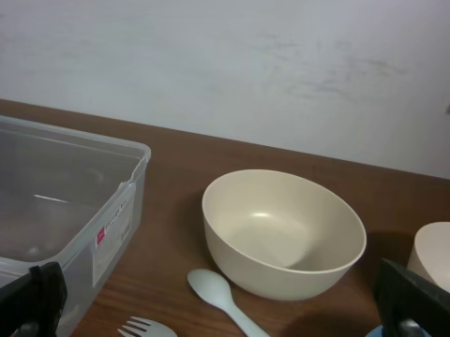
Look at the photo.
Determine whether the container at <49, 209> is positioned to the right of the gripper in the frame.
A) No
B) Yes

A

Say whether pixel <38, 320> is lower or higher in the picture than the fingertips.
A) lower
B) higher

A

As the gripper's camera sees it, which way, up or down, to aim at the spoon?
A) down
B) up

A

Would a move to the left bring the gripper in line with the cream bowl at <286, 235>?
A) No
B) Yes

A

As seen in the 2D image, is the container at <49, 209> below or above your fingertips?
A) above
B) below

A

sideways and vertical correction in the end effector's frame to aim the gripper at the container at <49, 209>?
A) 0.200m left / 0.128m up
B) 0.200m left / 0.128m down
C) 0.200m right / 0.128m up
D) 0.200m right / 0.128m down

B

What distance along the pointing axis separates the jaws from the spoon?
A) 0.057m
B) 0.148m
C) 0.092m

B

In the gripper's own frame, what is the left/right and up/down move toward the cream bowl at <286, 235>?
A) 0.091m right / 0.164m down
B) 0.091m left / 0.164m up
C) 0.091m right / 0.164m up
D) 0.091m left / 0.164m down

A

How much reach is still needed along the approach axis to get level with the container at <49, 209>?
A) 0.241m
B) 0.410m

A

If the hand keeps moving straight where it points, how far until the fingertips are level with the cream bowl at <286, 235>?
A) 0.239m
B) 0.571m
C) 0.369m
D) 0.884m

A

